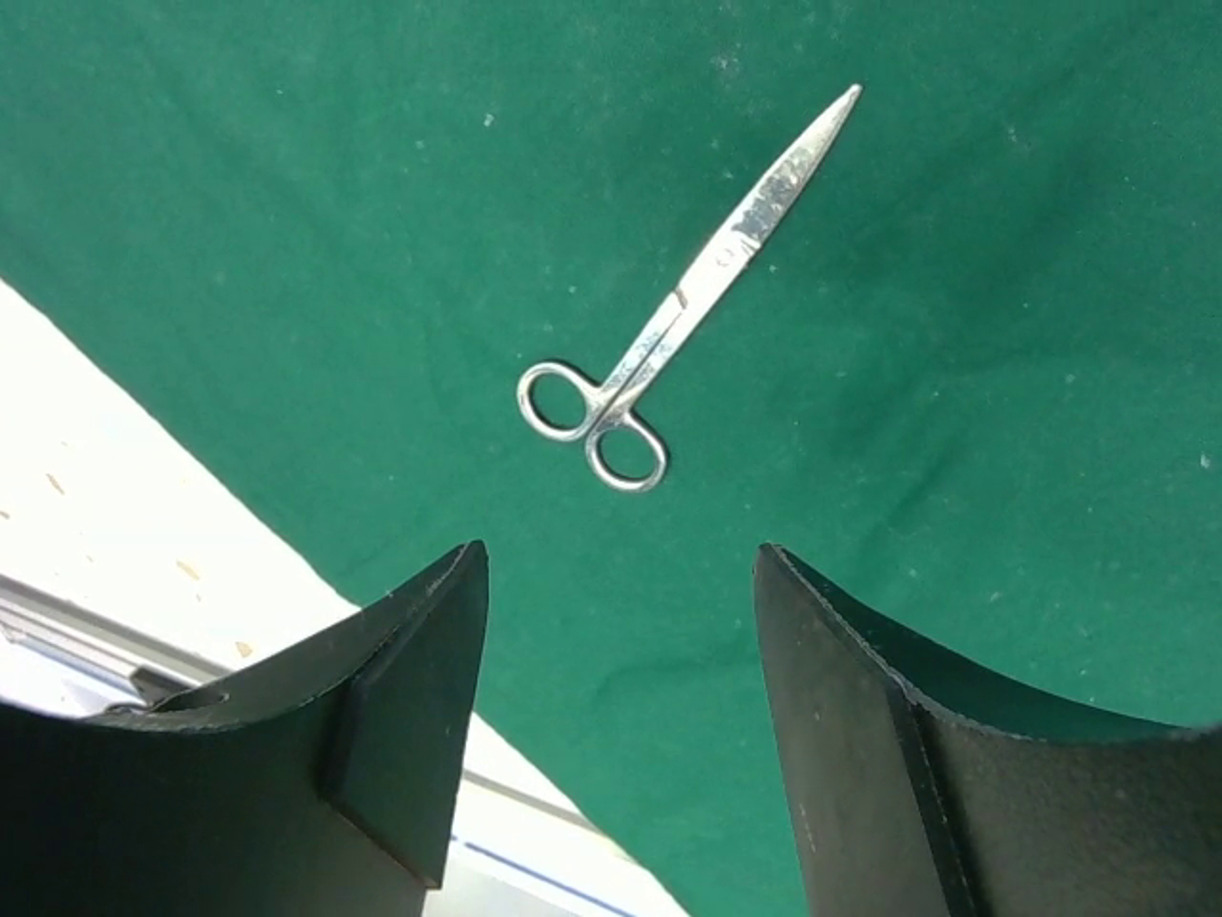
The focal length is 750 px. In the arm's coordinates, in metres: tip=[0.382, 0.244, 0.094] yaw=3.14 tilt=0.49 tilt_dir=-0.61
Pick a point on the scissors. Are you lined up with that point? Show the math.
Scissors: pixel (673, 318)
Spot straight below the gripper: (739, 383)
Offset right in the image ≈ -0.020 m
Offset up in the image ≈ 0.017 m
Image right, in the arm's axes = (cos(yaw), sin(yaw)) = (cos(3.14), sin(3.14)) = (-1.000, 0.002)
Image up, in the arm's axes = (-sin(yaw), cos(yaw)) = (-0.002, -1.000)
Move = offset right × image right + offset up × image up = -0.020 × (-1.000, 0.002) + 0.017 × (-0.002, -1.000) = (0.020, -0.017) m
Goal = tip + move = (0.382, 0.244) + (0.020, -0.017) = (0.402, 0.227) m
Length of the move = √(0.020² + (-0.017)²) = 0.026 m
Lined up (within 0.02 m)? 0.026 ≥ 0.02, so no
